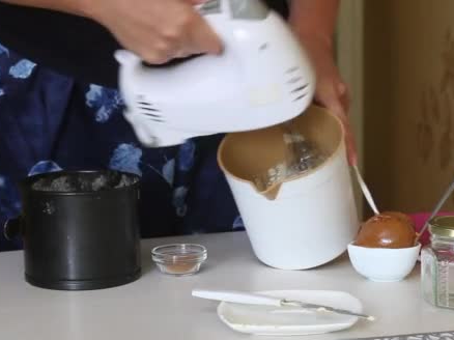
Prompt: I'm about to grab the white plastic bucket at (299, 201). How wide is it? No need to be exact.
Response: 15 cm

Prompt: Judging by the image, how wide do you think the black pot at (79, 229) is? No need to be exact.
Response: 17 cm

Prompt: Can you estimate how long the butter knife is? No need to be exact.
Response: 22 cm

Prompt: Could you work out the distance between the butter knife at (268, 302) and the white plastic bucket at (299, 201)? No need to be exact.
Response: 19 cm

